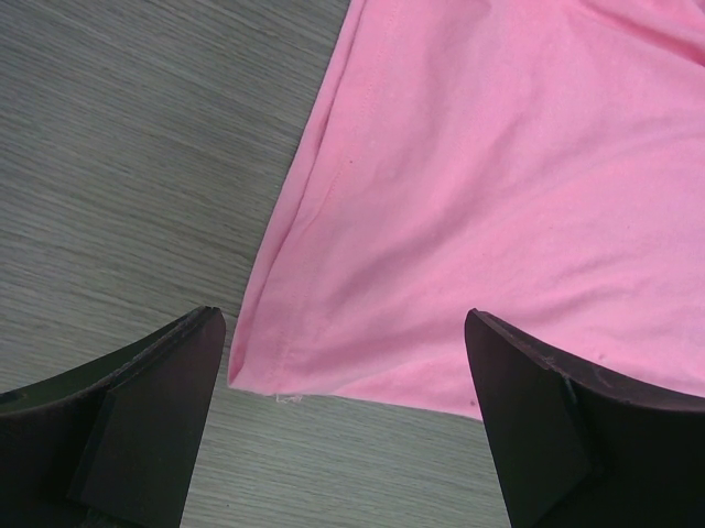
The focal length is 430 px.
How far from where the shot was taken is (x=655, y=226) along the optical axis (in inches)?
10.76

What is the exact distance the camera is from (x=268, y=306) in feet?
0.711

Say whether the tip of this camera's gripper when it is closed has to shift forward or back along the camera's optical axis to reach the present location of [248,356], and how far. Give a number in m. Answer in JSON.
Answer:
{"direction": "forward", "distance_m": 0.056}

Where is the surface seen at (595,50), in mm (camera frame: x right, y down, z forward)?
(143, -128, 253)

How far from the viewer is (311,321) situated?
0.222m

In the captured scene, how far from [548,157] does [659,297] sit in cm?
12.2

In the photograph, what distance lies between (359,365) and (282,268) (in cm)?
6.6

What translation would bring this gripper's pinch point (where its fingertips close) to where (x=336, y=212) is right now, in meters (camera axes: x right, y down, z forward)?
(-0.005, -0.046, 0.075)

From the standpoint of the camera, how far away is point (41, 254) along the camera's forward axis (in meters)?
0.196

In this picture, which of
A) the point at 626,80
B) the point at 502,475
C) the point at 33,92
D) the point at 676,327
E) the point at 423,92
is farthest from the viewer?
the point at 676,327

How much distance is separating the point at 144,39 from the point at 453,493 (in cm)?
29.2

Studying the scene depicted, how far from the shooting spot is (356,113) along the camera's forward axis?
0.222 m

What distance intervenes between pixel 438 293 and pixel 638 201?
0.476ft

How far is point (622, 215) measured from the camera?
267 millimetres

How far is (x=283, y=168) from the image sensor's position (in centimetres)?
21.8

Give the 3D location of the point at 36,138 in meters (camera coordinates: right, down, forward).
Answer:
(-0.142, -0.058, 0.192)

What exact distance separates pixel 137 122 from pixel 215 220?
5.7cm

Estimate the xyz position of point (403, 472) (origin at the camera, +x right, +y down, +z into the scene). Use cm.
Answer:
(2.9, 11.8, 24.7)

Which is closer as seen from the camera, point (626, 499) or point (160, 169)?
point (626, 499)

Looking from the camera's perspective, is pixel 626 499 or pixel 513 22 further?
pixel 513 22

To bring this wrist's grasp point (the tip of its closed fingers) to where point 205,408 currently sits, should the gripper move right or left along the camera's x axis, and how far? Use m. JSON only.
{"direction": "left", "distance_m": 0.042}

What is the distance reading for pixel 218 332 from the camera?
14.6 cm

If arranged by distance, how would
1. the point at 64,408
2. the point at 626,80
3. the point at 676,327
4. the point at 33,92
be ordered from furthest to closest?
the point at 676,327, the point at 626,80, the point at 33,92, the point at 64,408

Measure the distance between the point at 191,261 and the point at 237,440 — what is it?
0.096m

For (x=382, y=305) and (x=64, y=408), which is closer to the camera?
(x=64, y=408)

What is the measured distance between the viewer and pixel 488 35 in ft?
0.778

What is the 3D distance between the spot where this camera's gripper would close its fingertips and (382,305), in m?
0.087
